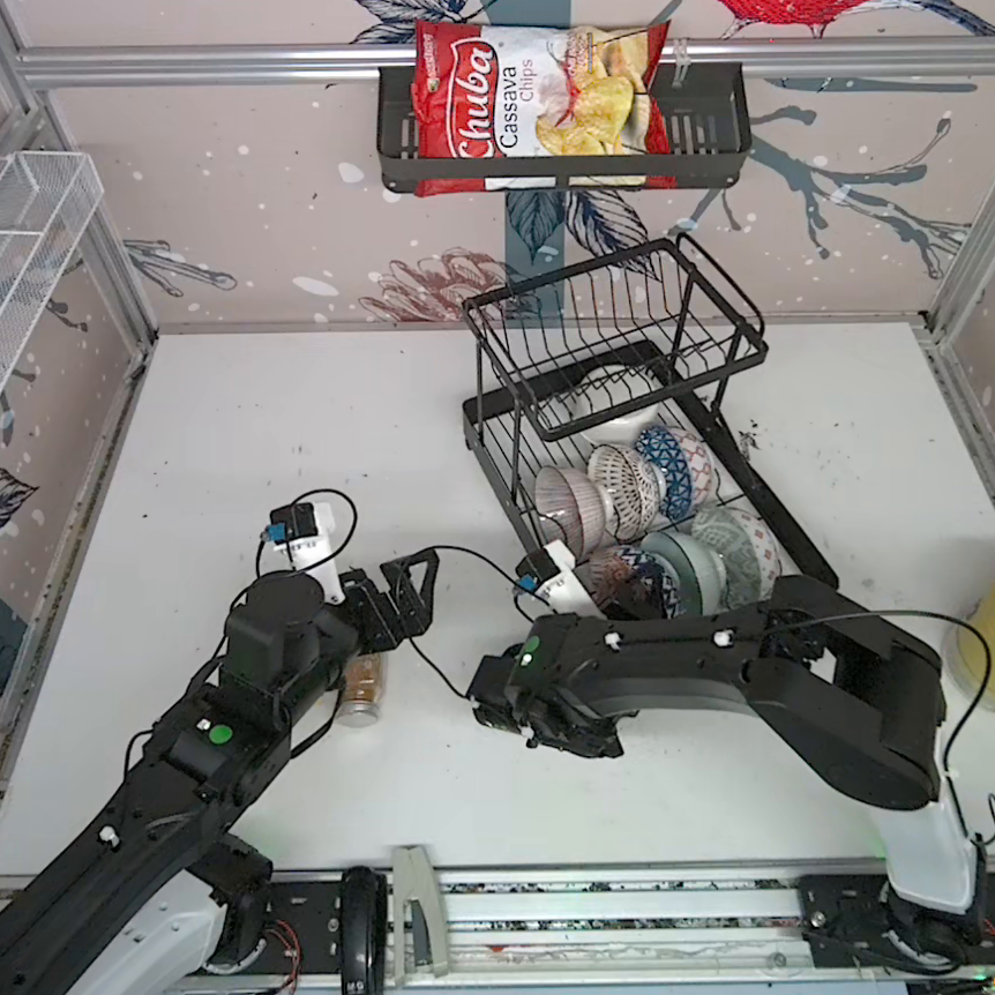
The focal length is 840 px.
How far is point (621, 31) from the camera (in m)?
0.872
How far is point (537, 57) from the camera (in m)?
0.873
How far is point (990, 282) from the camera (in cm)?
117.6
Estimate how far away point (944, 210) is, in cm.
112.5
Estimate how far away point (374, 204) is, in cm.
113.4
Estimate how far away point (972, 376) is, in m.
1.218
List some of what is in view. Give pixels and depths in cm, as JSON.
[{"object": "red cassava chips bag", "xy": [481, 90], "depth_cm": 88.8}]
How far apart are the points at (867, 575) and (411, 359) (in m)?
0.677
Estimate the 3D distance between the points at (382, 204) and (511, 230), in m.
0.180
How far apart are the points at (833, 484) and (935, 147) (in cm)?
44.5
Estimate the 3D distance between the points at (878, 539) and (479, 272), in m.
0.634
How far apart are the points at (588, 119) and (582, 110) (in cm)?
1.1
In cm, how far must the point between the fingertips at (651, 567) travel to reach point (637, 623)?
10.8
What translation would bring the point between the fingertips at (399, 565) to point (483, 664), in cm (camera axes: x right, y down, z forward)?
8.1, 8.1, -4.8
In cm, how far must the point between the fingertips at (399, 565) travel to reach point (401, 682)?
16.4
